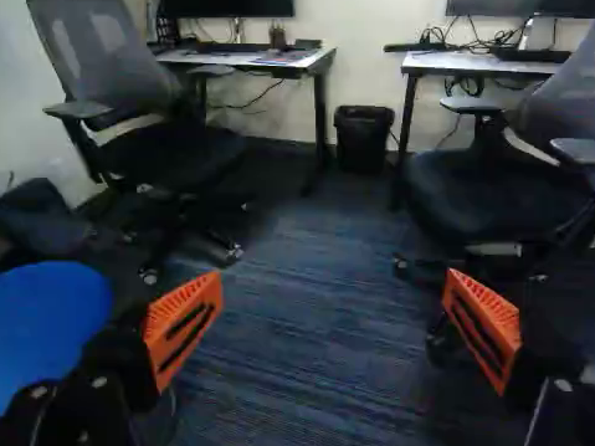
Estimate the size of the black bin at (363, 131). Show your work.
True size ≈ 42.0 cm
Endpoints: (361, 172), (365, 107)
Size in the image = √((365 - 361)² + (172 - 107)²) = 65 px
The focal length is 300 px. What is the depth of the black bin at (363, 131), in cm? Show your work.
Depth = focal length · true size / size in the image = 300 · 42.0 / 65 = 193.8 cm
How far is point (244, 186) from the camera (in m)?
1.898
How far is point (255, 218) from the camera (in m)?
1.650
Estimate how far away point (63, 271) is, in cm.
59.7
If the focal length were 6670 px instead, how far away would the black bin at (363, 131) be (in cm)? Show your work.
Depth = focal length · true size / size in the image = 6670 · 42.0 / 65 = 4309.8 cm
